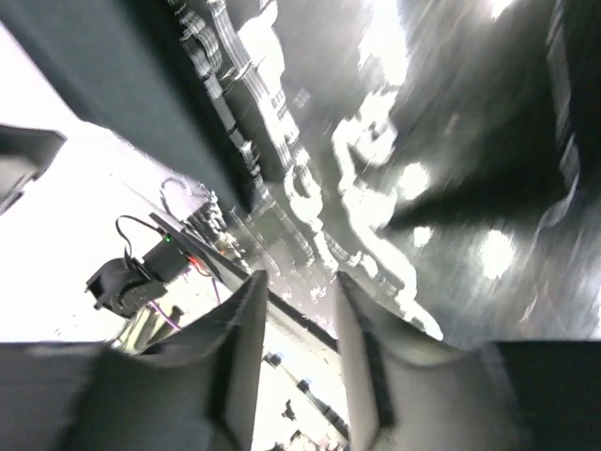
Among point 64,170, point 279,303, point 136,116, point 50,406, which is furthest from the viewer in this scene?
point 64,170

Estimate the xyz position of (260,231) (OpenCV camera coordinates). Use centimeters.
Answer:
(-3.0, 0.1, 25.1)

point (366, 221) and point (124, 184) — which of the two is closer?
point (366, 221)

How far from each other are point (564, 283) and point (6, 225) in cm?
86.0

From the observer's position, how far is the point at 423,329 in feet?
0.56

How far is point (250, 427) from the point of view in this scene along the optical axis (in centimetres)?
11.1

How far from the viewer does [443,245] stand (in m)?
0.12

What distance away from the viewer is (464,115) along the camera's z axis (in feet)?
0.26

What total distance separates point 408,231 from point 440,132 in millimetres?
45

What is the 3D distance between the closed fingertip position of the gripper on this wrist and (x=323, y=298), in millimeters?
113

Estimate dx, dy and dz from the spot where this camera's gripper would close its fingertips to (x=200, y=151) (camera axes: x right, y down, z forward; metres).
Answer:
(-0.049, -0.058, 0.032)

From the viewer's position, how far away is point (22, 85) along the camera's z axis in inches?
24.29

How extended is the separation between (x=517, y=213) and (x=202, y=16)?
112mm

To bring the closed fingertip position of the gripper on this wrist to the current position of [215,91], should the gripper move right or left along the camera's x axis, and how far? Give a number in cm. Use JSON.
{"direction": "left", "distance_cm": 3.5}

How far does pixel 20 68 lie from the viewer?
606mm

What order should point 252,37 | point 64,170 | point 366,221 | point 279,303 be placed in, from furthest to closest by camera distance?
point 64,170 > point 279,303 > point 366,221 > point 252,37

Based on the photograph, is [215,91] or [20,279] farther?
[20,279]

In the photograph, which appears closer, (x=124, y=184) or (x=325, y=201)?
(x=325, y=201)

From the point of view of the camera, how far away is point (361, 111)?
0.10 m

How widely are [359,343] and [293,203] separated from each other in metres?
0.10

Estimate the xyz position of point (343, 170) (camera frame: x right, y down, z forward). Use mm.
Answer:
(13, -20, 125)

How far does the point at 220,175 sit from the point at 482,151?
0.442 feet

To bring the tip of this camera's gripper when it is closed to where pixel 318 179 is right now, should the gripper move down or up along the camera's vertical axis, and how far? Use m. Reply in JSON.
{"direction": "up", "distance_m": 0.038}

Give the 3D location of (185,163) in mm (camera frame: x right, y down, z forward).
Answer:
(-69, -39, 214)

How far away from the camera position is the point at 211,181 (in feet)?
0.67

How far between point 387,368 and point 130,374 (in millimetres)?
41

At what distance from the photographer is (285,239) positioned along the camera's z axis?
0.733 feet
